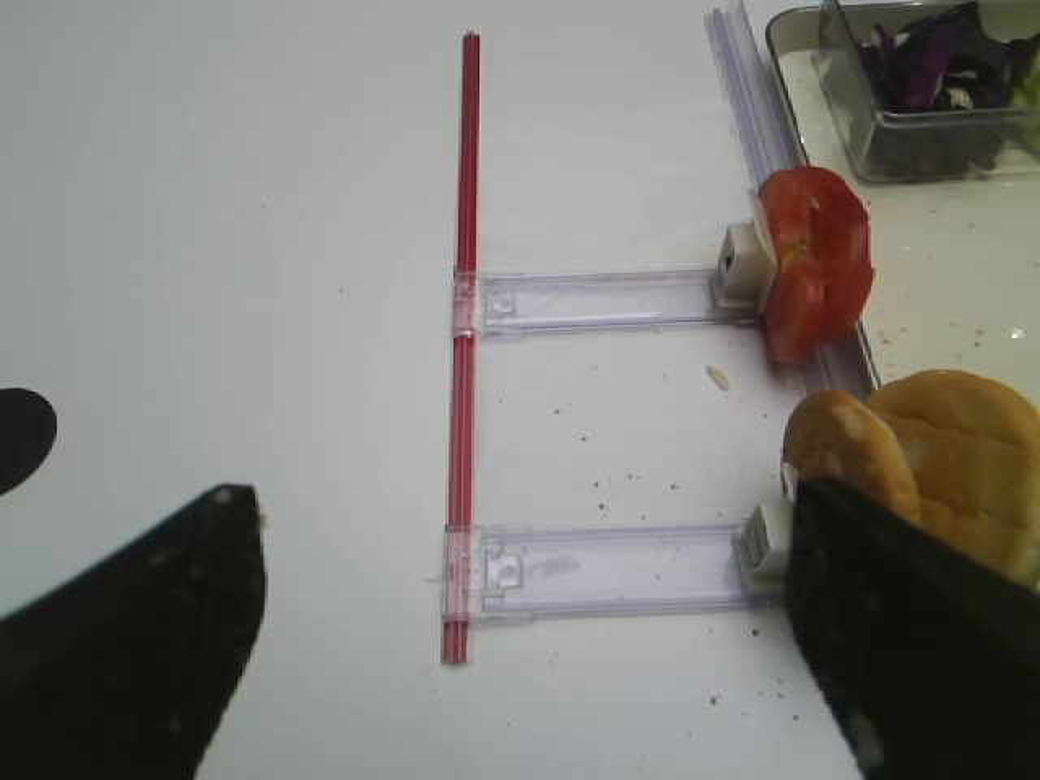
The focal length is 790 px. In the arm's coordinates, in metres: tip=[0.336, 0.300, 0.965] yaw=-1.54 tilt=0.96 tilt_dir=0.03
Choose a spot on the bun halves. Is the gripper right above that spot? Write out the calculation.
Bun halves: pixel (959, 457)
Where the gripper would land: (526, 741)
Error right in the image ≈ 0.144 m
Error up in the image ≈ 0.072 m
Image right, in the arm's axes = (cos(yaw), sin(yaw)) = (cos(-1.54), sin(-1.54)) = (0.031, -1.000)
Image up, in the arm's axes = (-sin(yaw), cos(yaw)) = (1.000, 0.031)
Move = error right * image right + error up * image up = 0.144 * (0.031, -1.000) + 0.072 * (1.000, 0.031) = (0.076, -0.142) m
Goal = tip + move = (0.336, 0.300) + (0.076, -0.142) = (0.412, 0.158) m
Length of the move = sqrt(0.076^2 + (-0.142)^2) = 0.161 m
Lined up (within 0.02 m)? 0.161 >= 0.02, so no
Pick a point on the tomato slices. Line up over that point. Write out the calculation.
Tomato slices: pixel (813, 262)
Where the gripper would land: (526, 741)
Error right in the image ≈ 0.128 m
Error up in the image ≈ 0.178 m
Image right, in the arm's axes = (cos(yaw), sin(yaw)) = (cos(-1.54), sin(-1.54)) = (0.031, -1.000)
Image up, in the arm's axes = (-sin(yaw), cos(yaw)) = (1.000, 0.031)
Move = error right * image right + error up * image up = 0.128 * (0.031, -1.000) + 0.178 * (1.000, 0.031) = (0.182, -0.122) m
Goal = tip + move = (0.336, 0.300) + (0.182, -0.122) = (0.518, 0.178) m
Length of the move = sqrt(0.182^2 + (-0.122)^2) = 0.219 m
Lined up already (within 0.02 m)? 0.219 >= 0.02, so no
